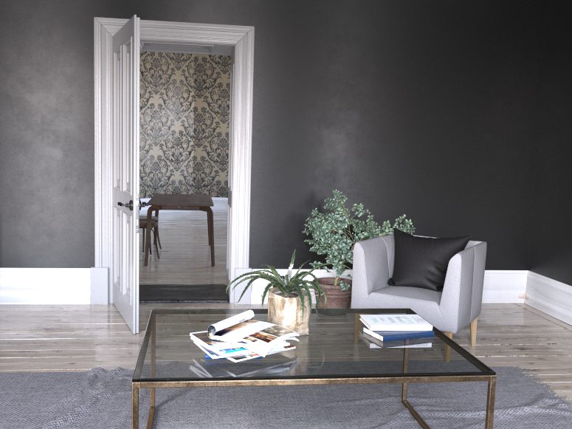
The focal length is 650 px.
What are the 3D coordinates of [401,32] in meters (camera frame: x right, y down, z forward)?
(1.07, -1.68, 6.10)

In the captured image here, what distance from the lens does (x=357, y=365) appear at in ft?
8.81

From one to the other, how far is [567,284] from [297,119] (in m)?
2.85

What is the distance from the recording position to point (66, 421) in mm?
3354

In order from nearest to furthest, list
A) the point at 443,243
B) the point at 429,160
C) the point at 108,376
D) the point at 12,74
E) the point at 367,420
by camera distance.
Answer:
the point at 367,420 → the point at 108,376 → the point at 443,243 → the point at 12,74 → the point at 429,160

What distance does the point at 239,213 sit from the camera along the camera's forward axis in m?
6.06

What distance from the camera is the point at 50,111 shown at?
575 cm

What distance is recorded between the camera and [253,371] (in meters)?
2.57

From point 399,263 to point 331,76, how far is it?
2.07 metres

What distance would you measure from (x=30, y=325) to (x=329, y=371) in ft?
11.1

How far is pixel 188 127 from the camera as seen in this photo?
1473 centimetres

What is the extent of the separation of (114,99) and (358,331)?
3.49m

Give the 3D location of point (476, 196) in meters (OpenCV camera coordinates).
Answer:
(1.85, -0.17, 6.36)

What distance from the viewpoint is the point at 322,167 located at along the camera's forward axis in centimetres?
612

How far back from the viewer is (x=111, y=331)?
508cm

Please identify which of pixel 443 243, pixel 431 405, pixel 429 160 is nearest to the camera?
pixel 431 405

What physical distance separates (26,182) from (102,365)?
2241 millimetres

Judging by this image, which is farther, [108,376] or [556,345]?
[556,345]

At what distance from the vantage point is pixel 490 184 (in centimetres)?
637

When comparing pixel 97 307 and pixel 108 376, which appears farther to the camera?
pixel 97 307

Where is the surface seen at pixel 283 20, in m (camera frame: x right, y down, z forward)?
(-0.03, -1.75, 5.94)

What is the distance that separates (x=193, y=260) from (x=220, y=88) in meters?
7.24

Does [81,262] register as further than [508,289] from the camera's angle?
No
